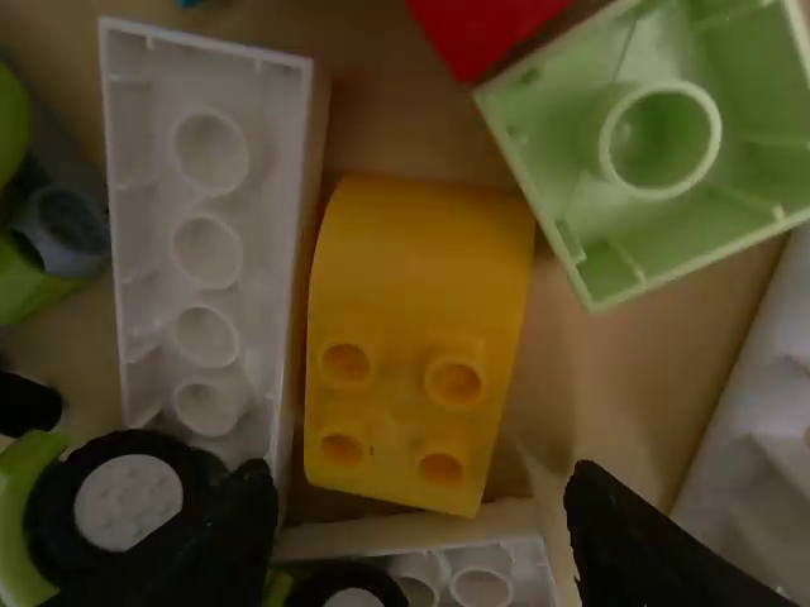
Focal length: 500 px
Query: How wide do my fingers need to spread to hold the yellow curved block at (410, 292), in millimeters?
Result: 32 mm.
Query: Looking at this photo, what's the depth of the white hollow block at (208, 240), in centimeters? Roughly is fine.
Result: 8 cm.
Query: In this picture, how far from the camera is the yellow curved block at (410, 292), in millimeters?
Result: 71 mm.
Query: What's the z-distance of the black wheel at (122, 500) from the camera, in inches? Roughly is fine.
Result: 3 in.
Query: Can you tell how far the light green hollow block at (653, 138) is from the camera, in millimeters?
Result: 65 mm.
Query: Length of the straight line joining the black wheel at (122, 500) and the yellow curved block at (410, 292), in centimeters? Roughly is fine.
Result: 6 cm.
